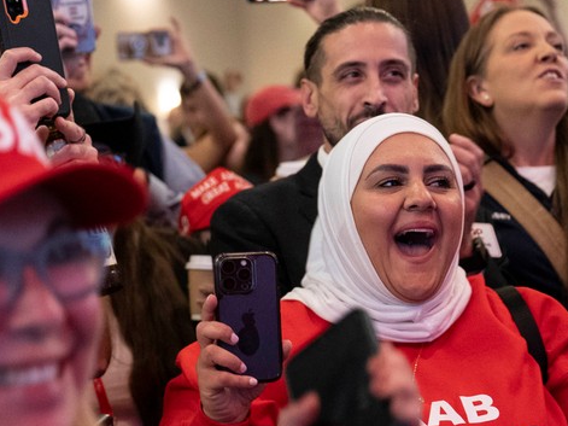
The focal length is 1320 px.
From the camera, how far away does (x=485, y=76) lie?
11.6 ft

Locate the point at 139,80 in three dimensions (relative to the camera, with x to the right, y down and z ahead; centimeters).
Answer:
(-173, -158, 1577)

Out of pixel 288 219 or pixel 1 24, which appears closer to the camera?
pixel 1 24

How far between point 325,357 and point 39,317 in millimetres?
349

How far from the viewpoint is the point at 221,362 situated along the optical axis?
6.84 ft

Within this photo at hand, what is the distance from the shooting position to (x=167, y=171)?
4319 mm

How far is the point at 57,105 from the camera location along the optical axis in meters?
2.13

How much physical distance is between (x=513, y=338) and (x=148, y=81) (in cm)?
1366

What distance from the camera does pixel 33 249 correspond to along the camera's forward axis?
117 centimetres

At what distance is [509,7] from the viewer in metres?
3.67

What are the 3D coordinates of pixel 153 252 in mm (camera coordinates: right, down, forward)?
(-320, 98, 3231)

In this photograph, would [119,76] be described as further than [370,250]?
Yes

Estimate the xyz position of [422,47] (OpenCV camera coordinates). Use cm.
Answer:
(41, -48, 393)

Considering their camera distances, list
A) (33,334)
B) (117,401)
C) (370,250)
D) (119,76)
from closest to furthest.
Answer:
(33,334), (370,250), (117,401), (119,76)

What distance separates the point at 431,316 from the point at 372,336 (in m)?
1.12

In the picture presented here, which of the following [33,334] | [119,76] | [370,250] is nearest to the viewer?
[33,334]

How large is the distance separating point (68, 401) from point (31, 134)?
0.26 metres

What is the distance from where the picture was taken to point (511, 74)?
3.48 m

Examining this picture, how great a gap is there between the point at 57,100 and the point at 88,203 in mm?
922

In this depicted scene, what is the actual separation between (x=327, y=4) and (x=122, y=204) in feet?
9.19

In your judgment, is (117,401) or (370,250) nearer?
(370,250)

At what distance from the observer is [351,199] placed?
100 inches

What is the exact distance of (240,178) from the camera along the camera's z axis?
12.4ft
